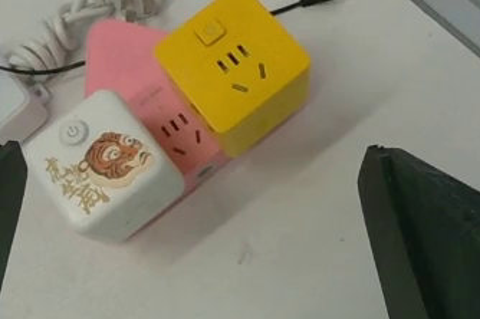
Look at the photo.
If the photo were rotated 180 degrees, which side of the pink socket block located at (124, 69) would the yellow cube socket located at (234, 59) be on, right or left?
left
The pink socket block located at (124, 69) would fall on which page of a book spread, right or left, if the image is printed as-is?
left
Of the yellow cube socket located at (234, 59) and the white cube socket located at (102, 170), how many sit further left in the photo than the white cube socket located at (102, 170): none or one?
none
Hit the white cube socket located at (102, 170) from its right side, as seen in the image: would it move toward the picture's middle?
no
